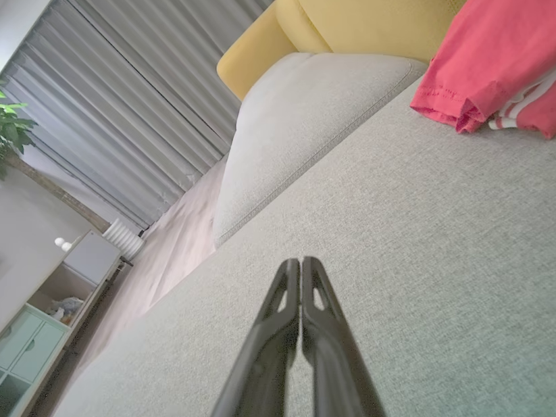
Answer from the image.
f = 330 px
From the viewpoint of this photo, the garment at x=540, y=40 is 19.0 centimeters away.
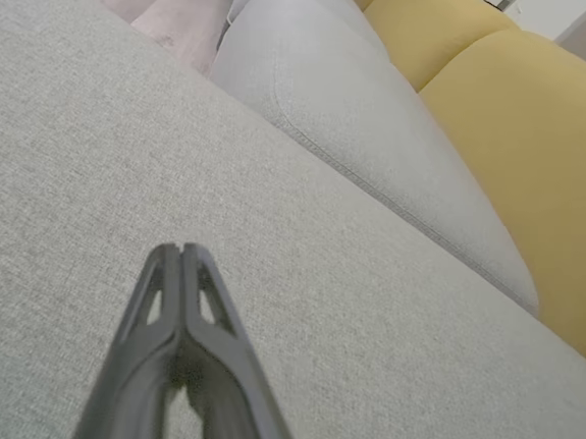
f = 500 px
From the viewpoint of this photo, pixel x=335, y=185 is 44.3 centimeters away.
